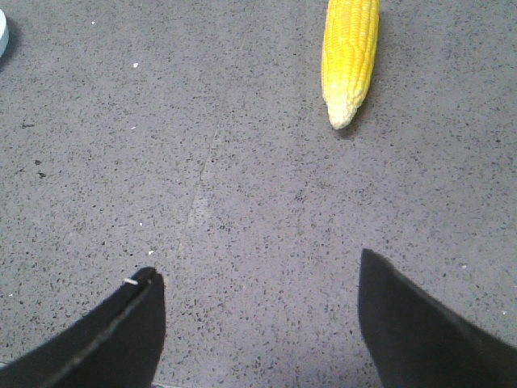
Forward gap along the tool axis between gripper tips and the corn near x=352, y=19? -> 29.8 cm
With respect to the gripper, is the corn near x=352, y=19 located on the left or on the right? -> right
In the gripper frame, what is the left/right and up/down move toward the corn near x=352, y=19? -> right: 8.3 cm, up: 8.3 cm
